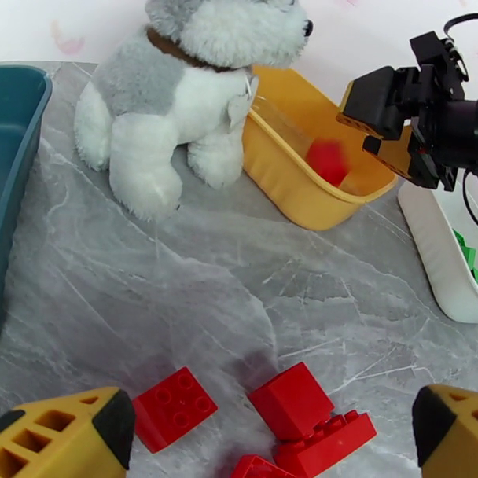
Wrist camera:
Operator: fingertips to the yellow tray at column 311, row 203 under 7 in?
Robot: No.
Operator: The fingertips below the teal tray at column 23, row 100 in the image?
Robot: Yes.
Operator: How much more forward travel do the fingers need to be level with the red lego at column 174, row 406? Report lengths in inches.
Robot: 1.7
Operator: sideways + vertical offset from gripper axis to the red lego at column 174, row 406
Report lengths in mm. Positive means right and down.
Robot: -58, 66
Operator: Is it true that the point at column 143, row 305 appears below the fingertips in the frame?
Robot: No.
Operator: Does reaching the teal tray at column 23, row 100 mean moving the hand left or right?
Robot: left
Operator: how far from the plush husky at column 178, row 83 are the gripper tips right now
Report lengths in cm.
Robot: 19.1
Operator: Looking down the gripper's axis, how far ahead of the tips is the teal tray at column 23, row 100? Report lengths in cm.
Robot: 17.6
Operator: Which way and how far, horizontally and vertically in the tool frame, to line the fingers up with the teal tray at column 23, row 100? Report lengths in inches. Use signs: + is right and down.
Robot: -8.7, -4.2
